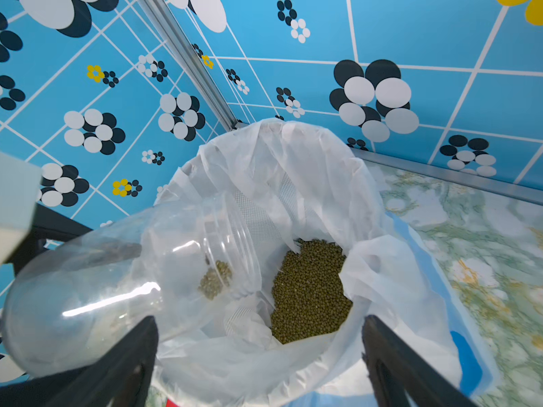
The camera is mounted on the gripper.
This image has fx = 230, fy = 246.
Question: I need to center on the white bag at pixel 303,169. Shift left or right? Return JSON.
Answer: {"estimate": "right"}

Question: If the end effector travels 27 centimetres straight along where it's pointed, does it stop short of the white bag at pixel 303,169? Return JSON.
Answer: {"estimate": false}

